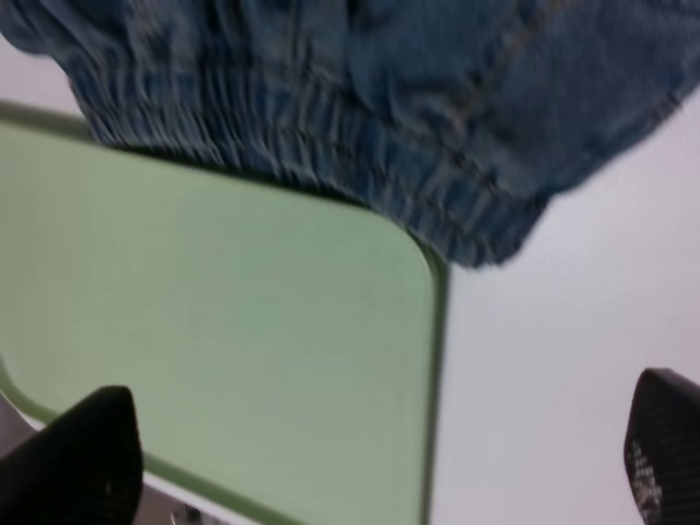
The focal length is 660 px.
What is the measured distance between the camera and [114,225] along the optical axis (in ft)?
1.42

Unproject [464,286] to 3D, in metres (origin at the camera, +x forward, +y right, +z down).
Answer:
(0.326, 0.056, 0.012)

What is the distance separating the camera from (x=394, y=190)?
0.991 ft

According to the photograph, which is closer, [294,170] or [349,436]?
[294,170]

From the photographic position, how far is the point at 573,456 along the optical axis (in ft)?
1.12

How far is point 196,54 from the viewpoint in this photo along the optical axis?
12.52 inches

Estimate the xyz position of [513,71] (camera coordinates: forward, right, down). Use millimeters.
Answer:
(254, 62, -72)

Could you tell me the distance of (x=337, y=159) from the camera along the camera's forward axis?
31.0cm

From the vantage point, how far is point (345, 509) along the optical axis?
1.490 feet

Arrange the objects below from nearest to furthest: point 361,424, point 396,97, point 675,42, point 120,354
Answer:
point 675,42, point 396,97, point 361,424, point 120,354

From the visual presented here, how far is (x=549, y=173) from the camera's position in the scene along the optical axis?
26.6cm

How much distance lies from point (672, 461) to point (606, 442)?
0.26 meters

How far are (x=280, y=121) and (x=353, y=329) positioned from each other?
125mm

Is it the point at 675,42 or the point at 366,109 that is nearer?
the point at 675,42

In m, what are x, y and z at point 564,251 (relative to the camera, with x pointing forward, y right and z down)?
(0.292, 0.094, -0.004)

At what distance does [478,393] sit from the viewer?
35.3 cm

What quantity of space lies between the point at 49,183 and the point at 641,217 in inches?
14.22

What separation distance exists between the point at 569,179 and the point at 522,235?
31mm

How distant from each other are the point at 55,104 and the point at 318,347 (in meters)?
0.22

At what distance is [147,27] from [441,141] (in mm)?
158

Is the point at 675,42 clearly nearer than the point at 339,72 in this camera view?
Yes

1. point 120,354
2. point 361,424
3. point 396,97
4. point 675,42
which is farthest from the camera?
point 120,354

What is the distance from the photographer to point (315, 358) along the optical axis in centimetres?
40.0
